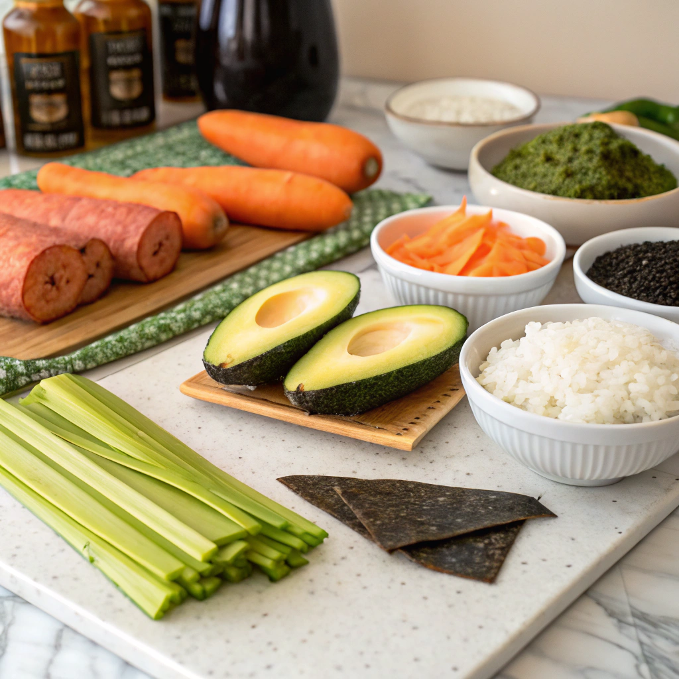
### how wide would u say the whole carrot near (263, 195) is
1.6 inches

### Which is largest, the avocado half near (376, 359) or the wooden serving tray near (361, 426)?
The wooden serving tray

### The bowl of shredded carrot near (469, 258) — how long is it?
4.6 inches

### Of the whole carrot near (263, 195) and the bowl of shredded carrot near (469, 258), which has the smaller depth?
The bowl of shredded carrot

